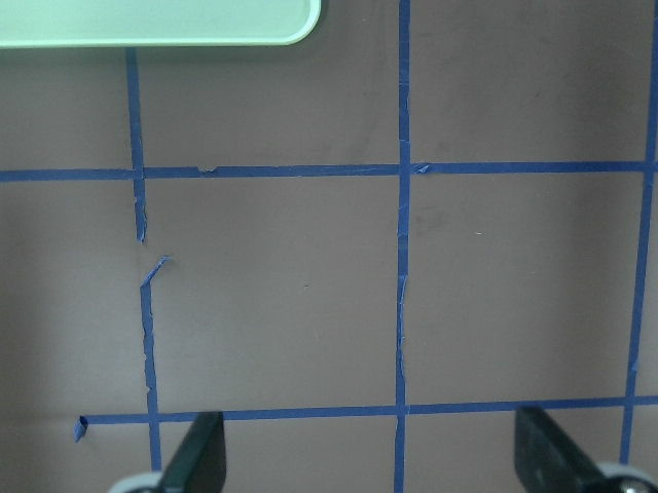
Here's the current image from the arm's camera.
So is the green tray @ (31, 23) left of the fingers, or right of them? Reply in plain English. From what I can see, left.
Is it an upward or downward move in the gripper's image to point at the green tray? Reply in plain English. Up, in the camera frame.
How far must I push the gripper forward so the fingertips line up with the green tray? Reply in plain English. That'd be 26.9 cm.
